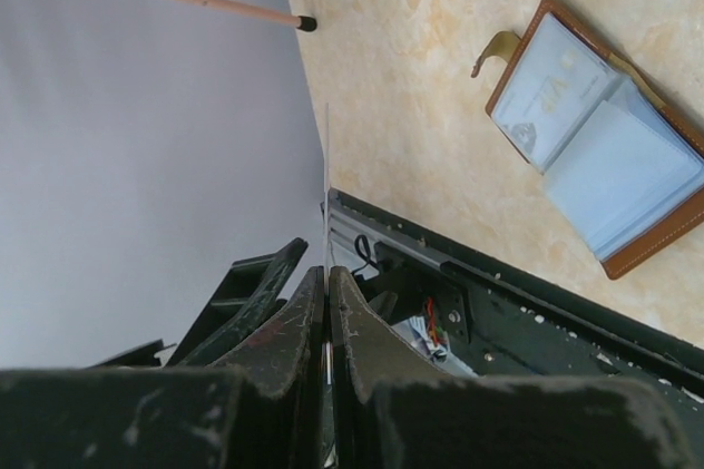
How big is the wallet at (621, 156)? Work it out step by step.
Actual size ≈ 15.7 cm
Edges: (525, 30), (681, 235)
Size in the image = √((681 - 525)² + (235 - 30)²) = 258 px
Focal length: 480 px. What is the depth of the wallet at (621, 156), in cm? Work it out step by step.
Depth = focal length × actual size / size in the image = 480 × 15.7 / 258 = 29.2 cm
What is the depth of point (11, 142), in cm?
64.7
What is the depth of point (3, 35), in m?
0.619
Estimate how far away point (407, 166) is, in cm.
54.1
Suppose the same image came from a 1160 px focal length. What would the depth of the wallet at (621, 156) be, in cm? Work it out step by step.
Depth = focal length × actual size / size in the image = 1160 × 15.7 / 258 = 70.6 cm
